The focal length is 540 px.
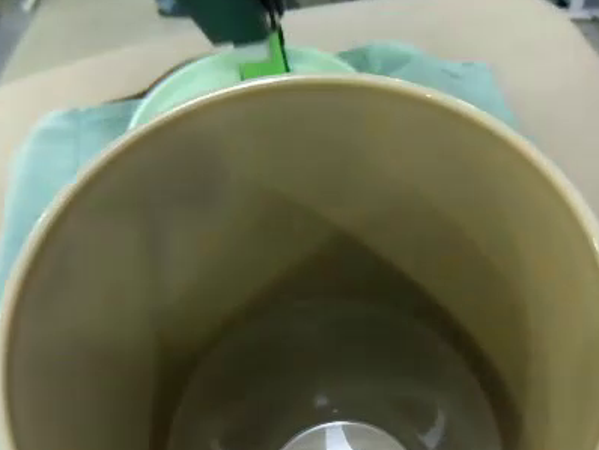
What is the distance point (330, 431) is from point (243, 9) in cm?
17.1

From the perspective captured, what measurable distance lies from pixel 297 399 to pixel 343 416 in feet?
0.053

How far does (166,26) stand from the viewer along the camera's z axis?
2.136 m

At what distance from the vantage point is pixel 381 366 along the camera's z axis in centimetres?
16.2

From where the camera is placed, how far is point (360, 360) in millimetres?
164

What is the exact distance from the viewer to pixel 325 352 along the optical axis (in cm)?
16.5

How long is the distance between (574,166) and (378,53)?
6.16 inches

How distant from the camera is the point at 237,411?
15.7cm

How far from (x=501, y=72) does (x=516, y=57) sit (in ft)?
0.088

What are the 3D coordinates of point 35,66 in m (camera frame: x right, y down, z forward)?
(-1.142, -0.713, 2.125)

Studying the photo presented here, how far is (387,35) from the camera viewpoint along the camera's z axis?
42.8 centimetres

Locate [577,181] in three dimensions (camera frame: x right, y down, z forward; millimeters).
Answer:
(176, -31, 316)

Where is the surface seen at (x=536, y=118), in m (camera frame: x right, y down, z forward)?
(0.165, -0.078, 0.354)

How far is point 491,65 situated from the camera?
394 millimetres

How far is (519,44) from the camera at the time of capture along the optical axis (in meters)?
0.409

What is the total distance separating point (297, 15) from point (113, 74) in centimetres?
16.8

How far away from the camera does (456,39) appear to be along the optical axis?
0.418 m

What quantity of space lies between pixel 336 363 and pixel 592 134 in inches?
11.08
